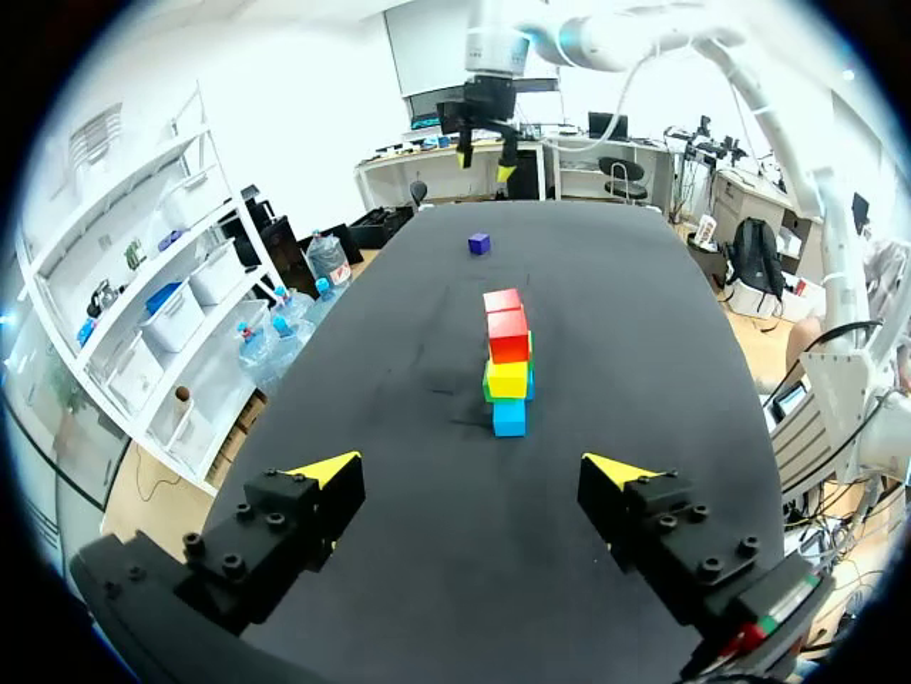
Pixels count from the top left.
Width across the red cube seen at (507, 328), please. A rough figure will do. -> 3 cm.
I'm trying to tell which is farther from the camera, the small purple cube seen at (478, 242) or the red cube seen at (507, 328). -> The small purple cube.
